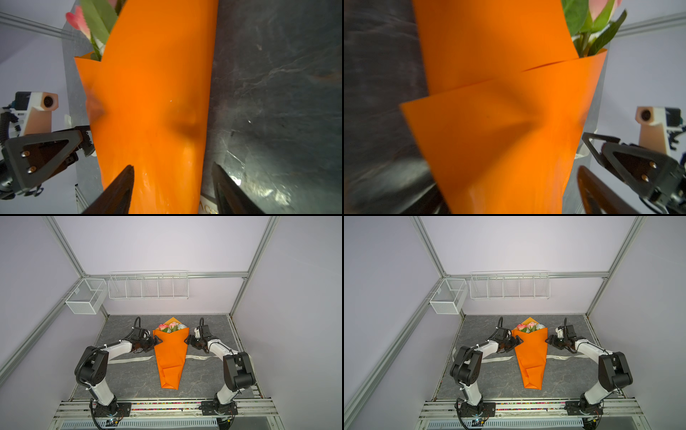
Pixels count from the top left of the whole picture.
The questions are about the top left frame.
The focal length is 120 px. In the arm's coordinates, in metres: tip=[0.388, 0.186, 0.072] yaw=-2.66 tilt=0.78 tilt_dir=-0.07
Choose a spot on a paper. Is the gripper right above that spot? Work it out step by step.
Paper: pixel (157, 111)
Spot straight below the gripper: (187, 159)
Error right in the image ~ -0.035 m
Error up in the image ~ 0.040 m
Image right, in the arm's axes = (cos(yaw), sin(yaw)) = (cos(-2.66), sin(-2.66)) = (-0.886, -0.463)
Image up, in the arm's axes = (-sin(yaw), cos(yaw)) = (0.463, -0.886)
Move = error right * image right + error up * image up = -0.035 * (-0.886, -0.463) + 0.040 * (0.463, -0.886) = (0.050, -0.019) m
New position = tip + move = (0.388, 0.186) + (0.050, -0.019) = (0.438, 0.167) m
Length of the move = sqrt(0.050**2 + (-0.019)**2) = 0.053 m
Lined up (within 0.02 m)? 0.053 >= 0.02, so no
